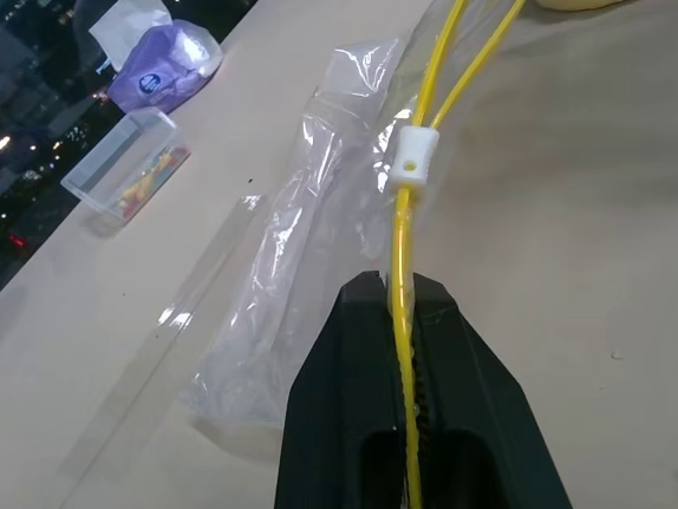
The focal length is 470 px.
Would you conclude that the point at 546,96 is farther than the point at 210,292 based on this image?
No

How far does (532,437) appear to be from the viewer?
0.061m

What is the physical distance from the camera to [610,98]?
0.166 metres

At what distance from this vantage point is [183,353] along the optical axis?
0.741 ft

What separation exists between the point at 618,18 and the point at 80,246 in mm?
472

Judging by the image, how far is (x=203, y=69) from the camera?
55.7 cm

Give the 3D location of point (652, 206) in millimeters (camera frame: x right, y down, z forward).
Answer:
(88, -14, 131)

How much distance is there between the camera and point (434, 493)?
64 mm

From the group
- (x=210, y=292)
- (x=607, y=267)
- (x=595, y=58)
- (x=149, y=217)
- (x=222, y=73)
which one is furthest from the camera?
(x=222, y=73)

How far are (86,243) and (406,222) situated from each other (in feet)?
1.512

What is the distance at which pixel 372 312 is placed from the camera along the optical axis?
0.247 feet

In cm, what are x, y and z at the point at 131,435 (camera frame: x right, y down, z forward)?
(-9.3, 8.1, 20.9)

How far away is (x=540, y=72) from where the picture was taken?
19.9 cm

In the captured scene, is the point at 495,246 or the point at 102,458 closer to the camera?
the point at 495,246

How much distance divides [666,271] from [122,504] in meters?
0.204

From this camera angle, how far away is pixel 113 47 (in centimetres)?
57.1

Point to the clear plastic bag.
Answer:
(305, 258)
